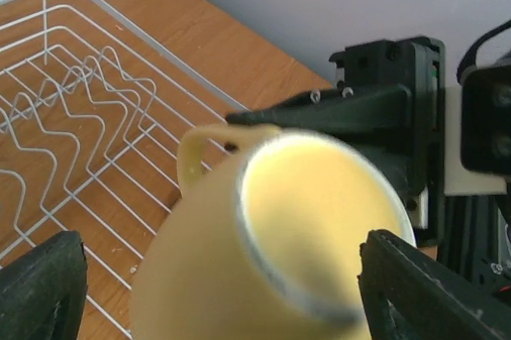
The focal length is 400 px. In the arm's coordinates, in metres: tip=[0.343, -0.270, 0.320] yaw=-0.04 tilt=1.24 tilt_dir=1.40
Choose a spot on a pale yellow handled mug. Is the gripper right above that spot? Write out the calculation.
Pale yellow handled mug: at (249, 268)
Going straight down, the gripper lands at: (221, 255)
Error right in the picture: about 0.003 m
Error up in the picture: about -0.006 m
Picture right, in the arm's axes = (cos(yaw), sin(yaw)) = (cos(-0.04), sin(-0.04)) = (0.999, -0.040)
Picture up, in the arm's axes = (-sin(yaw), cos(yaw)) = (0.040, 0.999)
Move = error right * picture right + error up * picture up = 0.003 * (0.999, -0.040) + (-0.006) * (0.040, 0.999) = (0.003, -0.006) m
Goal = tip + move = (0.343, -0.270) + (0.003, -0.006) = (0.346, -0.276) m
Length of the move = sqrt(0.003^2 + (-0.006)^2) = 0.007 m
Lined up (within 0.02 m)? 0.007 < 0.02, so yes
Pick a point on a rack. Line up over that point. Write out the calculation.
Rack: at (44, 112)
Going straight down, the gripper lands at: (221, 255)
Error right in the picture: about -0.113 m
Error up in the picture: about 0.287 m
Picture right, in the arm's axes = (cos(yaw), sin(yaw)) = (cos(-0.04), sin(-0.04)) = (0.999, -0.040)
Picture up, in the arm's axes = (-sin(yaw), cos(yaw)) = (0.040, 0.999)
Move = error right * picture right + error up * picture up = -0.113 * (0.999, -0.040) + 0.287 * (0.040, 0.999) = (-0.101, 0.291) m
Goal = tip + move = (0.343, -0.270) + (-0.101, 0.291) = (0.242, 0.021) m
Length of the move = sqrt((-0.101)^2 + 0.291^2) = 0.308 m
Lined up before moving (within 0.02 m)? 0.308 >= 0.02, so no
